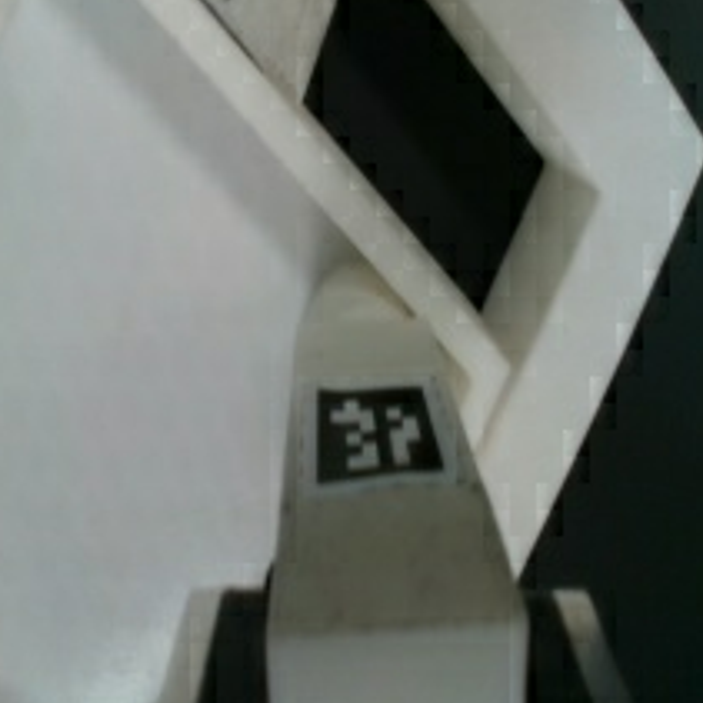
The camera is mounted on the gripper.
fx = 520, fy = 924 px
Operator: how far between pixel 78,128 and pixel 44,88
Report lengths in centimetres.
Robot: 0.9
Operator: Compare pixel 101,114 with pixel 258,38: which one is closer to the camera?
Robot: pixel 258,38
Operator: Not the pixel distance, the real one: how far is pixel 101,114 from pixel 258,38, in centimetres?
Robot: 4.9
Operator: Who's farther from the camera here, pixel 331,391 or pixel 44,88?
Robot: pixel 44,88
